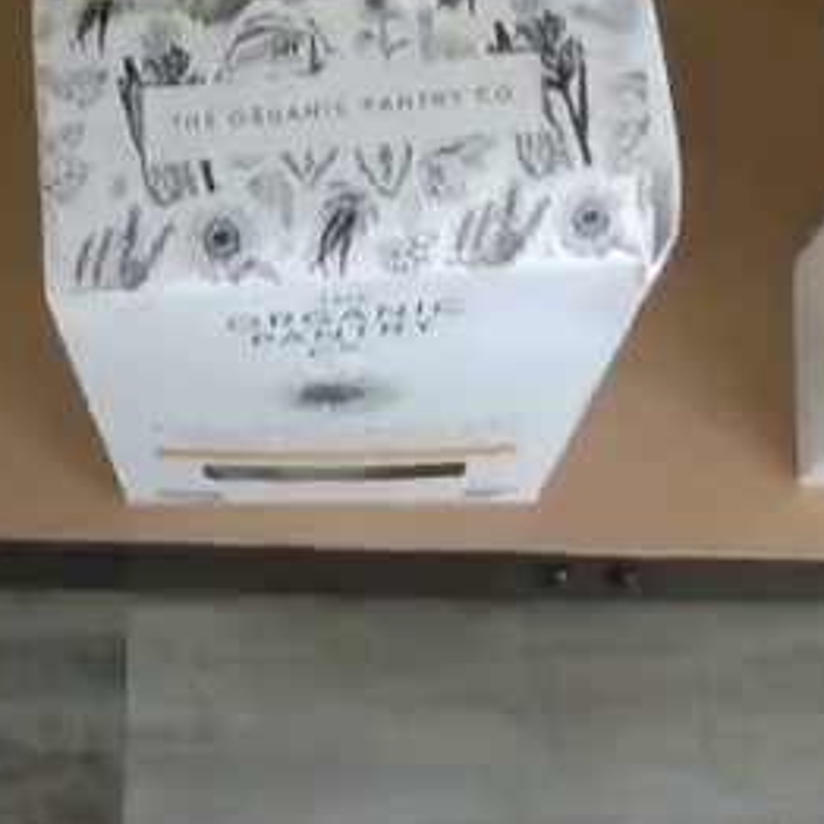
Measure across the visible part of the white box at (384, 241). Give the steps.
Actual size: about 12.2 cm
Edge pixels: (46, 253), (675, 232)
Size in pixels = sqrt((675 - 46)^2 + (253 - 232)^2) = 629 px
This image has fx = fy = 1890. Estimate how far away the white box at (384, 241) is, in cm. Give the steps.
Distance from the camera = focal length * actual size / size in pixels = 1890 * 12.2 / 629 = 36.7 cm
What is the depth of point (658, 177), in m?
0.368
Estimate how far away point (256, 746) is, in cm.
61.6
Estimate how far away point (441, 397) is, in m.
0.440
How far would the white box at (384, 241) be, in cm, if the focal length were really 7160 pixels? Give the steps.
Distance from the camera = focal length * actual size / size in pixels = 7160 * 12.2 / 629 = 138.9 cm
